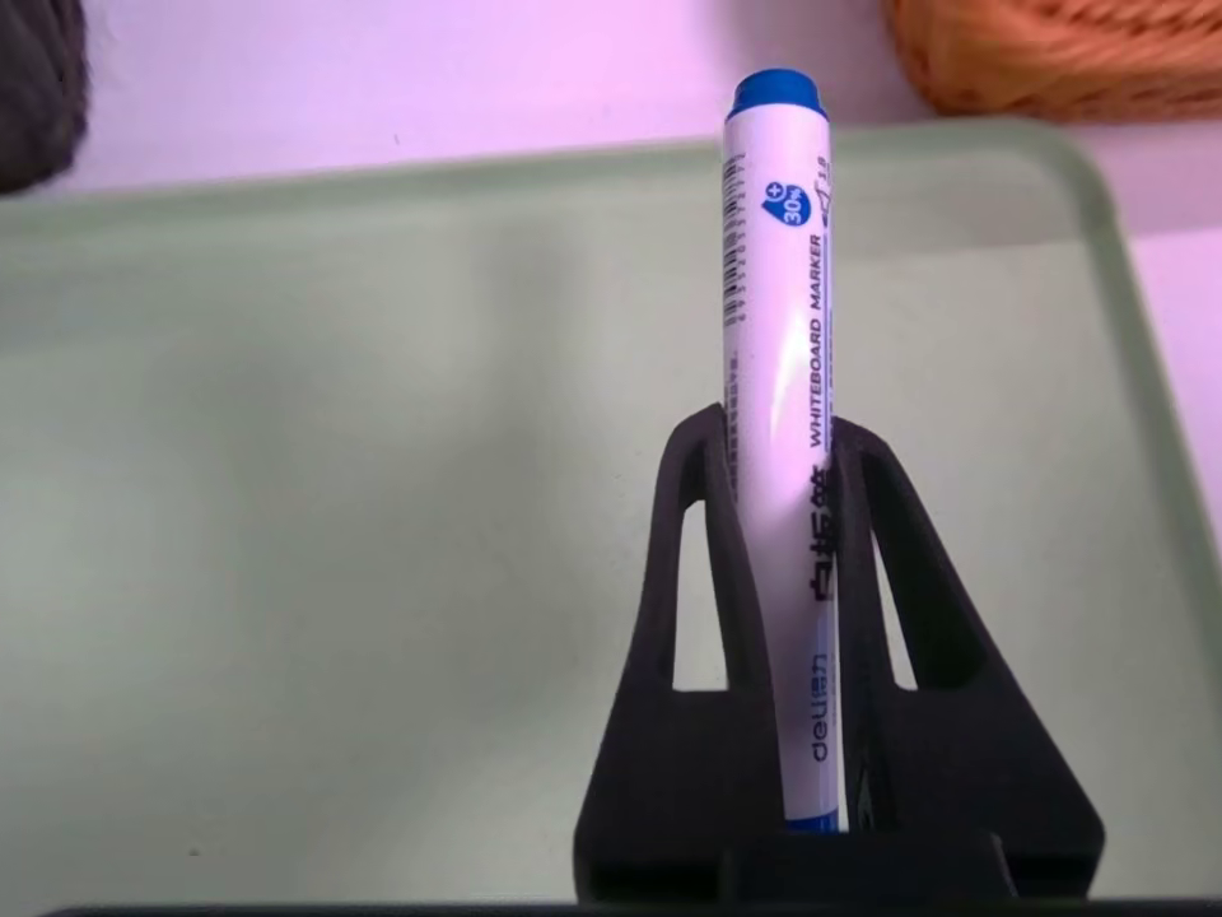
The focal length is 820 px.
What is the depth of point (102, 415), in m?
0.225
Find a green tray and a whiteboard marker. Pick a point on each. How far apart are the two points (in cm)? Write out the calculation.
Green tray: at (283, 510), depth: about 22.5 cm
Whiteboard marker: at (778, 420), depth: about 11.6 cm
Difference across the image: about 12.9 cm
Depth difference = 22.5 - 11.6 = 10.9 cm
Distance = sqrt(difference across the image^2 + depth difference^2) = sqrt(12.9^2 + 10.9^2) = 16.9 cm
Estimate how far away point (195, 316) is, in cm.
23.5
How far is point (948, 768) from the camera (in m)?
0.072
